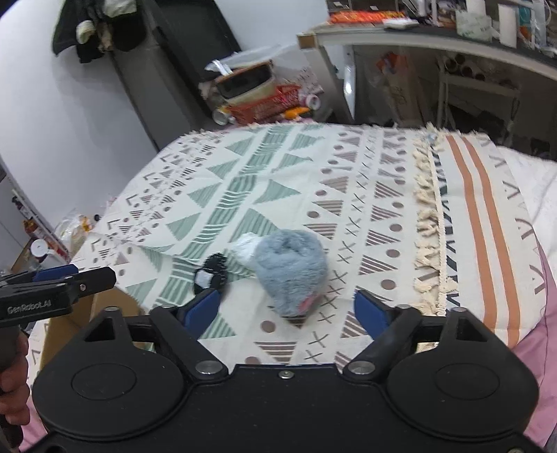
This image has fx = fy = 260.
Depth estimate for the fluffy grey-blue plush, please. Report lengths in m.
0.257 m.
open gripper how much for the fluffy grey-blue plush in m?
0.070 m.
